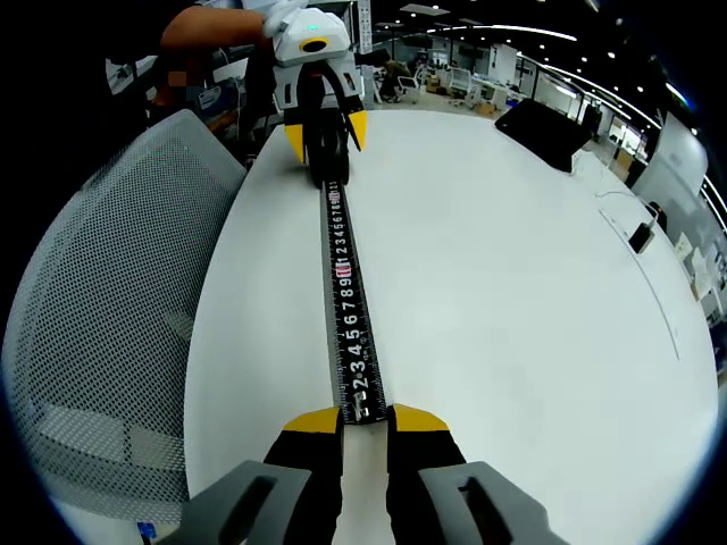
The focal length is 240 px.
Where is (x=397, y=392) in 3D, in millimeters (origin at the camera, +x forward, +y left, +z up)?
(133, -19, -63)

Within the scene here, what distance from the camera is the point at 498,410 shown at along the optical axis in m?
0.121

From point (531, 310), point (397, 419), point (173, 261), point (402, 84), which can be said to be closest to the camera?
point (397, 419)

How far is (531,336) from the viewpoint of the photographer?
14.7cm

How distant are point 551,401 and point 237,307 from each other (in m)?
0.245

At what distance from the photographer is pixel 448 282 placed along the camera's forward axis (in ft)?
0.580

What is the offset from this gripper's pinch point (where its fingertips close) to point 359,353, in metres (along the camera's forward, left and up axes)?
(0.011, 0.008, 0.023)

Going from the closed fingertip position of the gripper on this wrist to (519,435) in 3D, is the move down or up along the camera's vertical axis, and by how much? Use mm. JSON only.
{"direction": "down", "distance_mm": 34}

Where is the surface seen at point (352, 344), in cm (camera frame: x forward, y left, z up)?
(14.0, 0.8, -3.4)

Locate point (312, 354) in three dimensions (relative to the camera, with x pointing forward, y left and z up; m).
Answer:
(0.148, 0.034, -0.043)

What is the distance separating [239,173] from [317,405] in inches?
14.06

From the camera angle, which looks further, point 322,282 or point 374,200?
point 374,200

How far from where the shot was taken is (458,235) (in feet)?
0.673

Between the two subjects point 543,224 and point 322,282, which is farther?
point 543,224

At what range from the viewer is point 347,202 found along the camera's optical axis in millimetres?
226

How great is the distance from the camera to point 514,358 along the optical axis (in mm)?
140

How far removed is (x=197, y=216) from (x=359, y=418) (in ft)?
0.929

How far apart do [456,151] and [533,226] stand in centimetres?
17.8

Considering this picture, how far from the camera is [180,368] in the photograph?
0.523 ft

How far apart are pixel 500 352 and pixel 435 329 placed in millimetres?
50

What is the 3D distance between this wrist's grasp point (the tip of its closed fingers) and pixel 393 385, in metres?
0.016

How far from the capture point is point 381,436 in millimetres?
116

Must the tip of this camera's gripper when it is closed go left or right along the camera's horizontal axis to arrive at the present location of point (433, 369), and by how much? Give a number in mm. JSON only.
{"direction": "right", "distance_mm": 38}

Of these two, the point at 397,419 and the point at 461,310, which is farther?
the point at 461,310

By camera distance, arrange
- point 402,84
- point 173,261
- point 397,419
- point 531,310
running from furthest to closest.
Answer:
point 402,84, point 173,261, point 531,310, point 397,419

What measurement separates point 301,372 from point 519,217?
0.867ft

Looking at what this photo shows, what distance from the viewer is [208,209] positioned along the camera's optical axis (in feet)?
0.828
